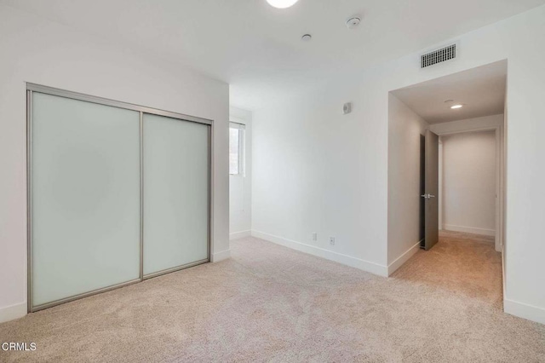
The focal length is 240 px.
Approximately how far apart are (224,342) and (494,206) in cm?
599

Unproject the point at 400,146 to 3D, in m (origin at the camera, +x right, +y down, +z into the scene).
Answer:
(1.79, -0.48, 3.31)

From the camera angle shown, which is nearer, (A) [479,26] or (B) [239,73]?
(A) [479,26]

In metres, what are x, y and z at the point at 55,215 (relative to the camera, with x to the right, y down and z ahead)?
(-2.04, 0.32, 2.24)

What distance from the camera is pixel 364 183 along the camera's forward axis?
10.4 feet

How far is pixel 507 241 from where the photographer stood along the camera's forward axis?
215cm

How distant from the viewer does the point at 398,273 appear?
3037 millimetres

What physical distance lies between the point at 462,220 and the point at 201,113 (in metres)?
6.01

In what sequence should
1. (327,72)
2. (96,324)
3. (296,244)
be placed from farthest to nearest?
(296,244), (327,72), (96,324)

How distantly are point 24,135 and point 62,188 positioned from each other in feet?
1.76

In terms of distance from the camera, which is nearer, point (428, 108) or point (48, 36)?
point (48, 36)

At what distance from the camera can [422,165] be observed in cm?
423

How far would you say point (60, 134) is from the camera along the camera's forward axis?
2264mm

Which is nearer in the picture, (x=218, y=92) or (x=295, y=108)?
(x=218, y=92)

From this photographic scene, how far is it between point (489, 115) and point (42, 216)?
639 cm

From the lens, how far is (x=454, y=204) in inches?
218

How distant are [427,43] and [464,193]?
4.31 meters

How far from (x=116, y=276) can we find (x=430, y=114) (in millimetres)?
5090

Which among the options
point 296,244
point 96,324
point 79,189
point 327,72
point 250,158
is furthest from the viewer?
point 250,158

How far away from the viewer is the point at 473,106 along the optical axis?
11.7ft

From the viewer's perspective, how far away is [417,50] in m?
2.66

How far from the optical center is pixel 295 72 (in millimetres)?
3256

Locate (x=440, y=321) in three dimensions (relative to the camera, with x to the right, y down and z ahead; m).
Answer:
(1.42, 1.18, 2.01)
